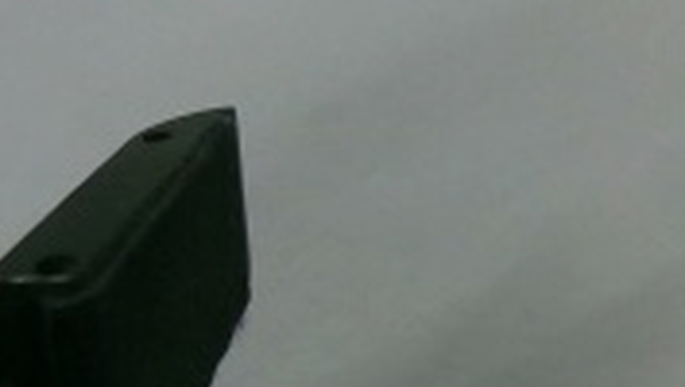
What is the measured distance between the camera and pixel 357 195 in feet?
0.499

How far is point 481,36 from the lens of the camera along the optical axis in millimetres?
163

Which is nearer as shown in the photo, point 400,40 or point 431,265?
point 431,265

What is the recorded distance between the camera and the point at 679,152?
0.143 meters

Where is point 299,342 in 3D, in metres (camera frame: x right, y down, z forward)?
(-0.006, 0.024, 0.142)

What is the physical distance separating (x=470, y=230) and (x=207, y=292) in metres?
0.065

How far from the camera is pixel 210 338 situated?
0.307ft

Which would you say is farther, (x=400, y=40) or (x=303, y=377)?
(x=400, y=40)

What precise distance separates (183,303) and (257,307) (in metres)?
0.061

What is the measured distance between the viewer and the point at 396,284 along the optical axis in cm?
14.3

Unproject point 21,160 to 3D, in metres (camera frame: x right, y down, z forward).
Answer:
(-0.059, -0.007, 0.169)

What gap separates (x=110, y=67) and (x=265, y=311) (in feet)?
0.208

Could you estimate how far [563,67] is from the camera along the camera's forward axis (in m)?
0.156

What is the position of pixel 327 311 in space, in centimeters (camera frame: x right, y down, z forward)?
(-0.2, 1.9, 14.4)

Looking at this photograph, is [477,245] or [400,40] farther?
[400,40]

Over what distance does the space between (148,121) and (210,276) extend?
0.266 feet

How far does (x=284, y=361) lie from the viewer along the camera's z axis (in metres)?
0.141

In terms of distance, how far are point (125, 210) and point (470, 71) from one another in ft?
0.311

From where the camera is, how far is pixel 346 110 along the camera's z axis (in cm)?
16.1

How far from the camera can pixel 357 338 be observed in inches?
5.53
